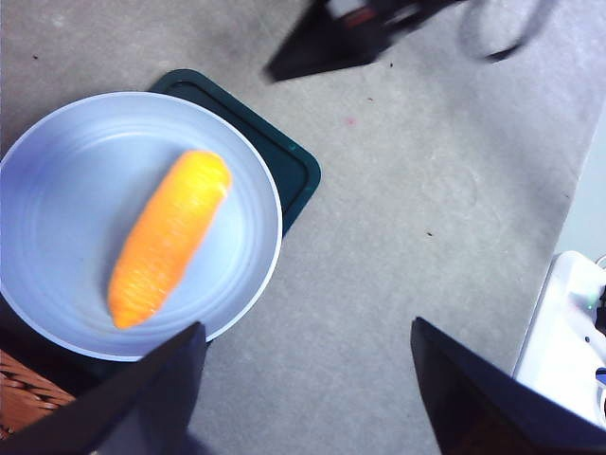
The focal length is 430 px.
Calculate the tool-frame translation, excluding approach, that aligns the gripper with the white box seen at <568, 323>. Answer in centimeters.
It's 25.5 cm right and 16.8 cm down.
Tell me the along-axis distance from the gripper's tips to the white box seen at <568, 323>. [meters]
Roughly 0.264 m.
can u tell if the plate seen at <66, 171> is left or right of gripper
Hmm, left.
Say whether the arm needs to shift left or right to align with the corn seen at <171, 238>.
Going by the photo, left.
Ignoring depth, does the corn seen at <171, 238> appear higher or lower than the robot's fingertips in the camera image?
In the camera image, the corn seen at <171, 238> appears higher than the robot's fingertips.
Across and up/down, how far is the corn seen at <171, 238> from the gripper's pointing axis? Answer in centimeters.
The gripper should go 9.9 cm left and 4.3 cm down.
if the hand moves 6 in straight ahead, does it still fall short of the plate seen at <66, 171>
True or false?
true
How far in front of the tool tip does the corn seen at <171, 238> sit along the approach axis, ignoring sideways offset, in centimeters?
Around 17.9 cm forward.
